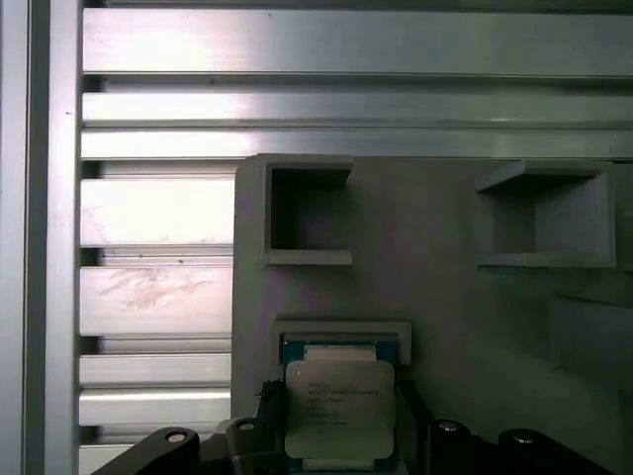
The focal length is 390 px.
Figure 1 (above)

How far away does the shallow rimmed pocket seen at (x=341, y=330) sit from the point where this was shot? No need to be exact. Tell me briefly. Roughly 0.16 m.
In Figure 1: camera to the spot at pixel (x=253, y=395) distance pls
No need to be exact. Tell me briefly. That's 0.17 m.
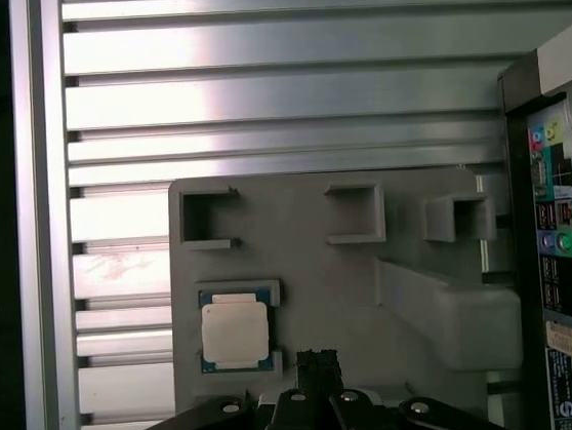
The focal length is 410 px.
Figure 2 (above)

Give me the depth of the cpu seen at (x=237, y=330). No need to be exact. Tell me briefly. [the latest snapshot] Close to 0.27 m.
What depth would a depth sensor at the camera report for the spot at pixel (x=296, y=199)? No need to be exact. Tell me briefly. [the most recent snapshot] It's about 0.28 m away.
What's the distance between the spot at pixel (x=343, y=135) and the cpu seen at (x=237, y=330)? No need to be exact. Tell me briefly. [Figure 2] About 0.15 m apart.
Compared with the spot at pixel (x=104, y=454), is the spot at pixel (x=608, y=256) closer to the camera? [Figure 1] yes
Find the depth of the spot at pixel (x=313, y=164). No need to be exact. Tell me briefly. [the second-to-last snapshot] About 0.14 m.
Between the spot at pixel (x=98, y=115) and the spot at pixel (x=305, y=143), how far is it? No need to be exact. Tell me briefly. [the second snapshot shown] Straight line: 0.15 m.
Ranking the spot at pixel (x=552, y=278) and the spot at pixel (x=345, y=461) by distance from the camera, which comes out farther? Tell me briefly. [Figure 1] It would be the spot at pixel (x=552, y=278).
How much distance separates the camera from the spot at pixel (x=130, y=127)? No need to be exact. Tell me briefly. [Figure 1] Maybe 0.18 m.
